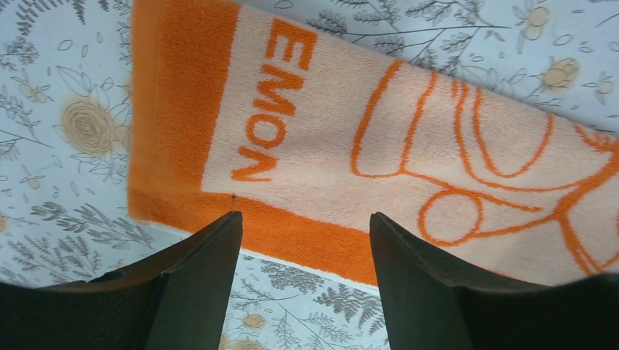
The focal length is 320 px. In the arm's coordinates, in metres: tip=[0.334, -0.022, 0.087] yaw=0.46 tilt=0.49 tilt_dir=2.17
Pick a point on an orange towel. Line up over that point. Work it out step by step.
Orange towel: pixel (299, 131)
Where the gripper would land: (315, 166)
Error right in the picture: about -0.011 m
Error up in the picture: about 0.023 m
Picture right, in the arm's axes = (cos(yaw), sin(yaw)) = (cos(0.46), sin(0.46)) = (0.896, 0.444)
Picture up, in the arm's axes = (-sin(yaw), cos(yaw)) = (-0.444, 0.896)
Move = error right * picture right + error up * picture up = -0.011 * (0.896, 0.444) + 0.023 * (-0.444, 0.896) = (-0.020, 0.016) m
New position = tip + move = (0.334, -0.022) + (-0.020, 0.016) = (0.314, -0.006) m
Length of the move = sqrt((-0.020)^2 + 0.016^2) = 0.026 m
Lined up before moving (within 0.02 m)? 0.026 >= 0.02, so no
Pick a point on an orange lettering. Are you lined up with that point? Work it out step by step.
Orange lettering: pixel (299, 36)
Where the gripper would land: (315, 166)
Error right in the picture: about -0.011 m
Error up in the picture: about 0.082 m
Picture right, in the arm's axes = (cos(yaw), sin(yaw)) = (cos(0.46), sin(0.46)) = (0.896, 0.444)
Picture up, in the arm's axes = (-sin(yaw), cos(yaw)) = (-0.444, 0.896)
Move = error right * picture right + error up * picture up = -0.011 * (0.896, 0.444) + 0.082 * (-0.444, 0.896) = (-0.046, 0.069) m
New position = tip + move = (0.334, -0.022) + (-0.046, 0.069) = (0.288, 0.047) m
Length of the move = sqrt((-0.046)^2 + 0.069^2) = 0.083 m
Lined up (within 0.02 m)? 0.083 >= 0.02, so no
